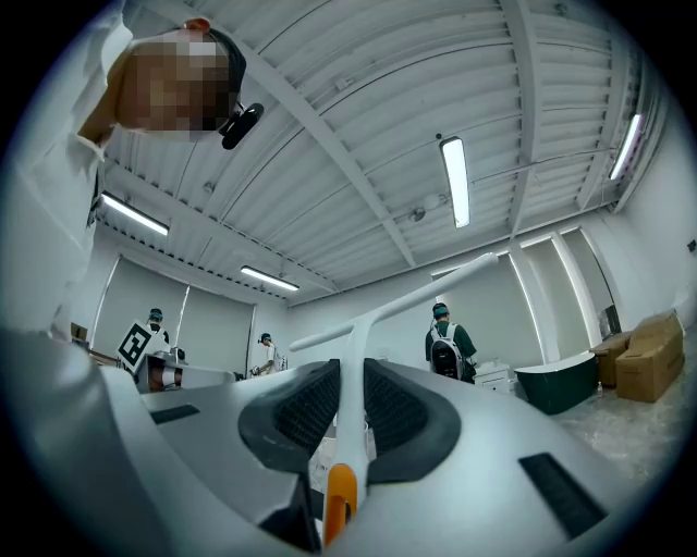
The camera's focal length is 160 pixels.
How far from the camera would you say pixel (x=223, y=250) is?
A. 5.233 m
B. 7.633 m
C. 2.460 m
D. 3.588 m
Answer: C
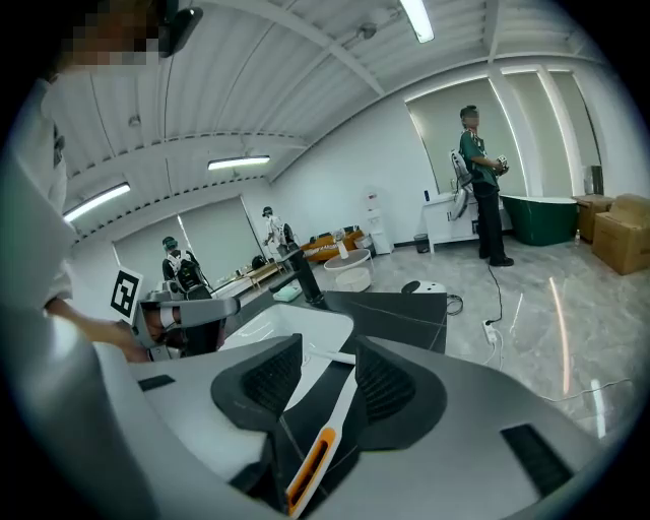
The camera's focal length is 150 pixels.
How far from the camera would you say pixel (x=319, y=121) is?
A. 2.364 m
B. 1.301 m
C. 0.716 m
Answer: A
